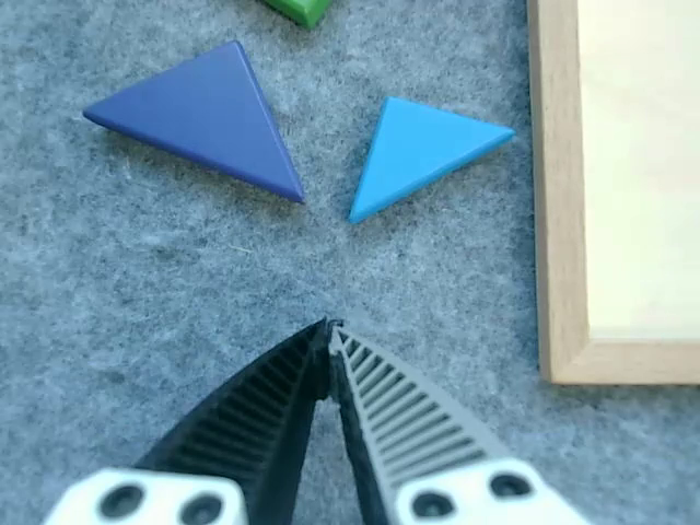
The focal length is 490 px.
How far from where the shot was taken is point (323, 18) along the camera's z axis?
140mm

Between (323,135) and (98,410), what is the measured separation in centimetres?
9.7

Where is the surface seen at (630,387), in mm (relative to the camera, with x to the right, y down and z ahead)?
(72, 32, 127)

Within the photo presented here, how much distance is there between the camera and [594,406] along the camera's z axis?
127mm

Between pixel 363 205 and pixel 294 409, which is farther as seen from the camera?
pixel 363 205

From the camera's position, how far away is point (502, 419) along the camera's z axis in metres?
0.128

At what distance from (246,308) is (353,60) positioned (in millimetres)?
75

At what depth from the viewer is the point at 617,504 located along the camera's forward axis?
0.125m

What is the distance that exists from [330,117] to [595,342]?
0.090 metres

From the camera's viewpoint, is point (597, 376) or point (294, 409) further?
point (597, 376)

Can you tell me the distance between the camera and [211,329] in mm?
135

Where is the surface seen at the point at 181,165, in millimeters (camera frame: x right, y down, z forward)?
(-47, -27, 140)

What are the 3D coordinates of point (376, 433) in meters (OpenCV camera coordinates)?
(0.005, 0.029, 0.085)

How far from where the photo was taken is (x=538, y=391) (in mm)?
128

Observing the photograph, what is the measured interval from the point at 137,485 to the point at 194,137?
88mm

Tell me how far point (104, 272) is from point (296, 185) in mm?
61

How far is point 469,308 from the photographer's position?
13.1 cm

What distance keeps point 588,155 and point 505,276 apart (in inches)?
1.48

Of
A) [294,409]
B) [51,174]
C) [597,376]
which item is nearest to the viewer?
[294,409]

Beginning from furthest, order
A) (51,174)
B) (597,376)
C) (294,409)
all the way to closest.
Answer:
(51,174)
(597,376)
(294,409)

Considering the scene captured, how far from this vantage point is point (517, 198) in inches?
5.20

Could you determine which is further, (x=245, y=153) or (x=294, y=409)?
(x=245, y=153)

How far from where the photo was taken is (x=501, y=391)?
12.9 cm
